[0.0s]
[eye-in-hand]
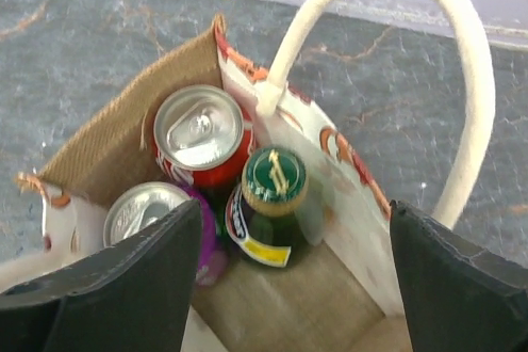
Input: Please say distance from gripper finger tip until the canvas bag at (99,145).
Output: 134 millimetres.
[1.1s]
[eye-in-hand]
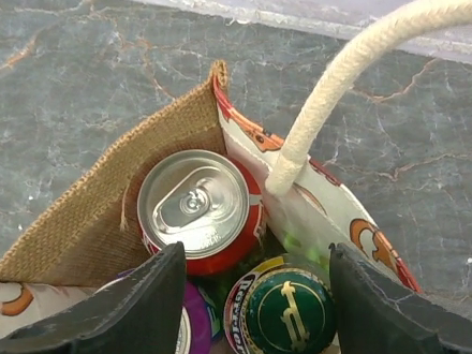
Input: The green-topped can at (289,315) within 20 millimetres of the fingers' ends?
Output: No.
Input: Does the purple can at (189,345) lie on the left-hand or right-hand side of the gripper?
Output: Left.
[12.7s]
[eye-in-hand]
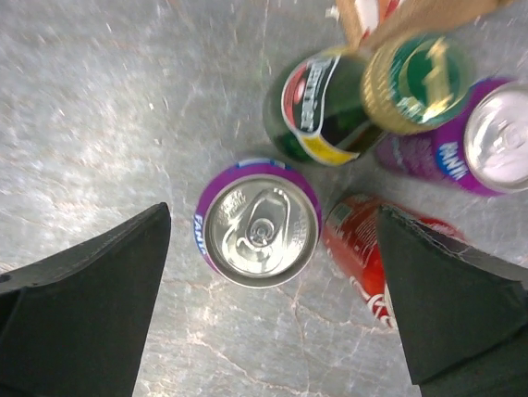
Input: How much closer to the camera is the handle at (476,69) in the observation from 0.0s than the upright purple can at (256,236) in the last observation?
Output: 25 millimetres.
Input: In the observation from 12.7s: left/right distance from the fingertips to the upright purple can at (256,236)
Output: Left 7 millimetres.
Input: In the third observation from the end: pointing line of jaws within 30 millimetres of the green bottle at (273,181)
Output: Yes.
